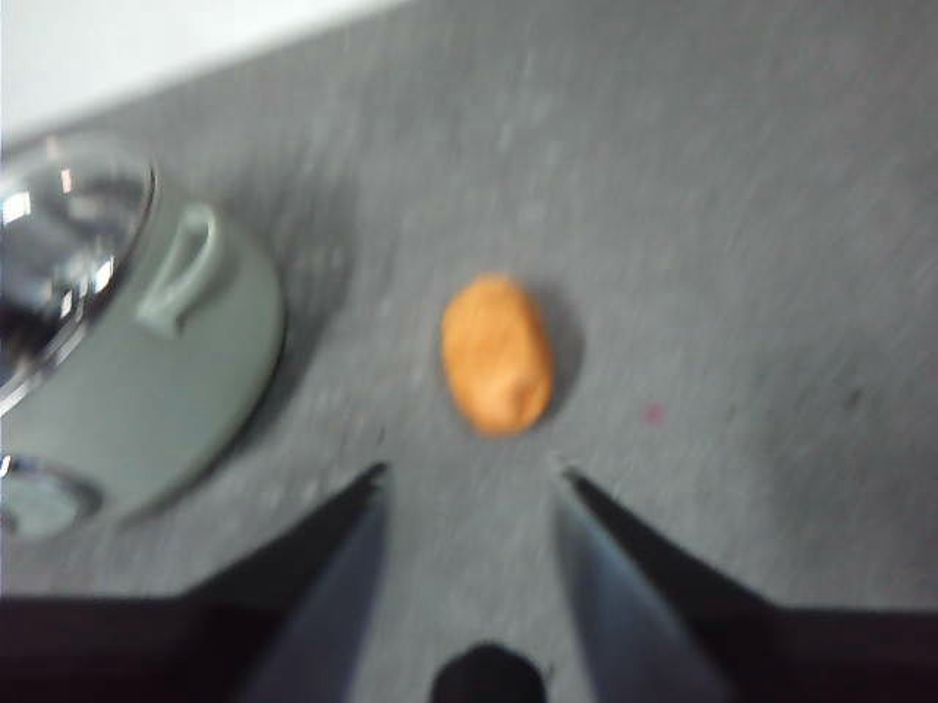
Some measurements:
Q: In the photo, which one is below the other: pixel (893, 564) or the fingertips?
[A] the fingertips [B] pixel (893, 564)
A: B
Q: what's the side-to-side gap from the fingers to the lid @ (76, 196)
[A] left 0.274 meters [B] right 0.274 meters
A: A
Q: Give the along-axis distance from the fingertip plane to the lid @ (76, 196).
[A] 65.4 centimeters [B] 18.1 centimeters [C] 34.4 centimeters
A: C
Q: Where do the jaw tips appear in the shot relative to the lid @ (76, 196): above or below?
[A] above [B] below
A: B
